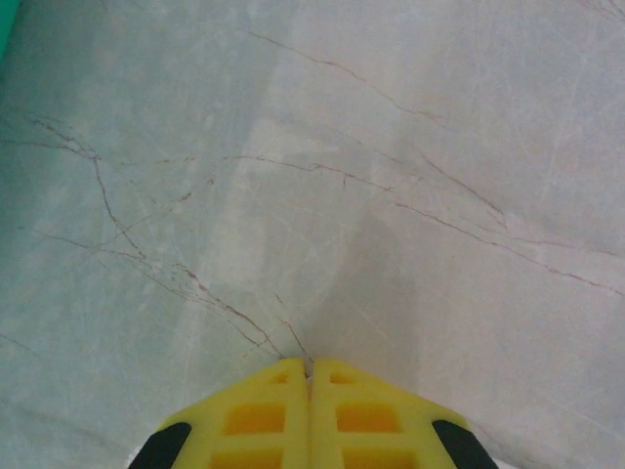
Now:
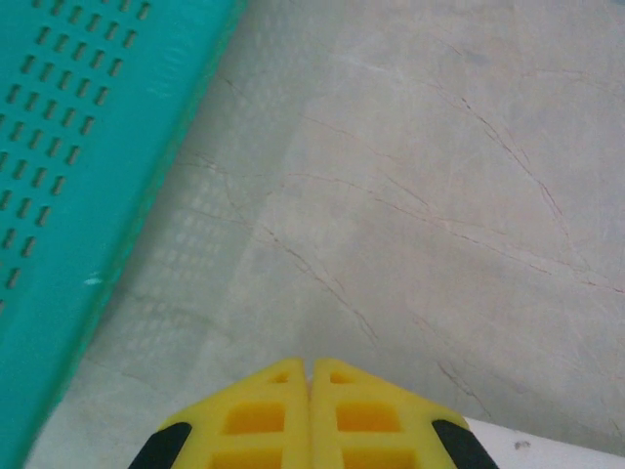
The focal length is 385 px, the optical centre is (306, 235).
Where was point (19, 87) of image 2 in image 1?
out of view
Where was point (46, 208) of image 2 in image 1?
out of view
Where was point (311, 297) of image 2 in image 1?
hidden
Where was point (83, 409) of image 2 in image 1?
out of view
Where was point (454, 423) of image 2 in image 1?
on the gripper
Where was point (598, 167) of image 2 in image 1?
out of view
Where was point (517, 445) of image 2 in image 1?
out of view
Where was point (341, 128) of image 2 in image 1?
[328, 56]
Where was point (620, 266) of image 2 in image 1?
out of view
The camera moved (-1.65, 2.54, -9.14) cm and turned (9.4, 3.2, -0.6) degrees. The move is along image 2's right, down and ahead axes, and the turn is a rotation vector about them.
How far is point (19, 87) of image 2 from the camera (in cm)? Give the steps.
Same point in image 1: out of view, so can't triangulate
Depth by eye ≈ 17.2 cm
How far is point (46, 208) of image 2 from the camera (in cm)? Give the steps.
Same point in image 1: out of view, so can't triangulate
Depth by eye ≈ 17.2 cm
